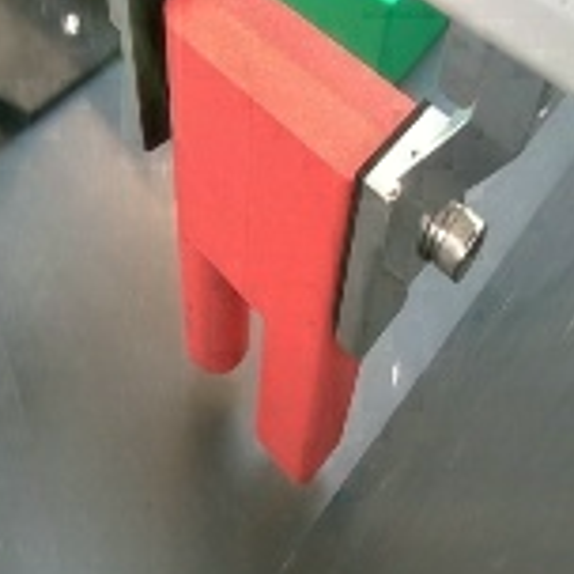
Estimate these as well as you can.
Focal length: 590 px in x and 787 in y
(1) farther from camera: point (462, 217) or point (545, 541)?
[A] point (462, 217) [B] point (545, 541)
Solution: [B] point (545, 541)
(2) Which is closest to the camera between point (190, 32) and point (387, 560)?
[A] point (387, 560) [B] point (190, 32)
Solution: [B] point (190, 32)
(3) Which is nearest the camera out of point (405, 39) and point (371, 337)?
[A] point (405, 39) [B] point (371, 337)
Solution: [B] point (371, 337)
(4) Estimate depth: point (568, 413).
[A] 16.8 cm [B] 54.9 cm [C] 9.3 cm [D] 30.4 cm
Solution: [A] 16.8 cm
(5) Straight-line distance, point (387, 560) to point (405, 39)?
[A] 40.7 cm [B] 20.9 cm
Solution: [B] 20.9 cm
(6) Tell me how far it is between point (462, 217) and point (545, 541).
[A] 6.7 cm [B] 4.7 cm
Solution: [A] 6.7 cm
